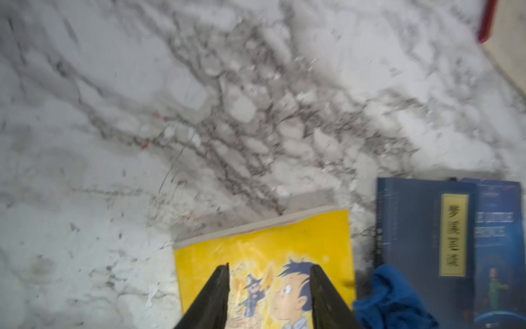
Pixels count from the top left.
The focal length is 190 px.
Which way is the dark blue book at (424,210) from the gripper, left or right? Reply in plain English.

The answer is right.

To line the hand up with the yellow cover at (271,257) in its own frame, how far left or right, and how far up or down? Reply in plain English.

To line the gripper up with the yellow cover at (271,257) in its own frame, it should move 0.005 m to the right and 0.038 m down.

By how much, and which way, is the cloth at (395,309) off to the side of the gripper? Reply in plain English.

Something like 0.110 m to the right.

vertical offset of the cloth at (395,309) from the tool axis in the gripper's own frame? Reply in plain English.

In the end effector's frame, the vertical correction needed to align with the cloth at (395,309) is 0.082 m down.

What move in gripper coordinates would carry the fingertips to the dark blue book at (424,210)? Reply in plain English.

It's 0.184 m to the right, 0.050 m down and 0.106 m forward.

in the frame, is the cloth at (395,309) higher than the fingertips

No.

